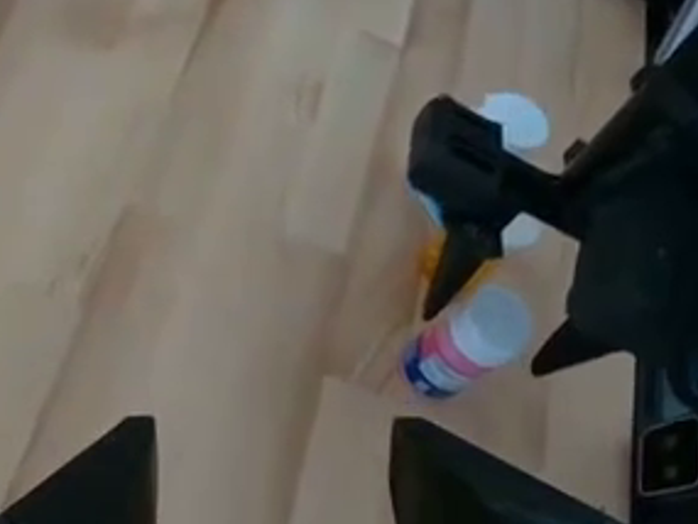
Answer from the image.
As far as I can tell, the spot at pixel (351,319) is 48 cm from the camera.
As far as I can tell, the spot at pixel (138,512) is 8 cm from the camera.
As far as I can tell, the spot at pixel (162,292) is 44 cm from the camera.
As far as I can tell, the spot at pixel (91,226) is 44 cm from the camera.
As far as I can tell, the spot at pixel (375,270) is 50 cm from the camera.
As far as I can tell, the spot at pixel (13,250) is 41 cm from the camera.
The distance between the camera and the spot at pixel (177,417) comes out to 41 cm.
